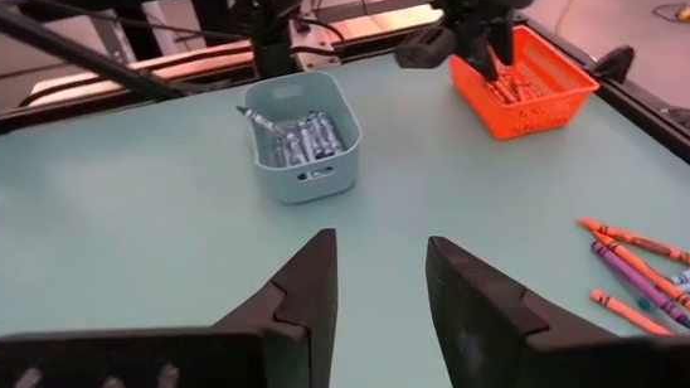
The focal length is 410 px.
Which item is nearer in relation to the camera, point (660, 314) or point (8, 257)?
point (660, 314)

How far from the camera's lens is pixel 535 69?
0.493 metres

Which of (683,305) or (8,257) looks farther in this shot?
(8,257)

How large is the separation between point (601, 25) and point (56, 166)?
266.7 cm

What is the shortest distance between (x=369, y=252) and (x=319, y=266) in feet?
0.941

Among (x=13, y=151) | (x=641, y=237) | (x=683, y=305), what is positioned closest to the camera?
(x=683, y=305)

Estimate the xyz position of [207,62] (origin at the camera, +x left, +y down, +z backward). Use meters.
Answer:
(0.198, -0.189, -0.579)

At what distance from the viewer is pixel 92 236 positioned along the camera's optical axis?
40.0 cm

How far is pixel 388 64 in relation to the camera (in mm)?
583

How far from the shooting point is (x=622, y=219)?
0.362m

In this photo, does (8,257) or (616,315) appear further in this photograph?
(8,257)

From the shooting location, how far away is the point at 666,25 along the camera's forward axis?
2160 millimetres

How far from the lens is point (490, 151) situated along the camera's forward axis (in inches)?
17.28

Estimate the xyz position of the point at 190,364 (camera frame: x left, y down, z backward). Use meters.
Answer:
(0.013, 0.014, -0.034)

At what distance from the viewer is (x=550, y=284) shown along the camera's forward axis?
326 mm

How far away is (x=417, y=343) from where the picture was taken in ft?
0.995

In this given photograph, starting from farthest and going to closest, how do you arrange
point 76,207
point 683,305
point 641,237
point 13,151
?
1. point 13,151
2. point 76,207
3. point 641,237
4. point 683,305

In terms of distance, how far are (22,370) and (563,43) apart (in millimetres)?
649

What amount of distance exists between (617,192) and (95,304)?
48.7 centimetres

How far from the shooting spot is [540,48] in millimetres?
479

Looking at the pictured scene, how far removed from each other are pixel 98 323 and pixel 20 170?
258mm

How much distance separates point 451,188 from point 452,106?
141 millimetres

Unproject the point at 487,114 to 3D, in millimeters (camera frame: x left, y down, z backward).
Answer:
(-160, -90, -448)
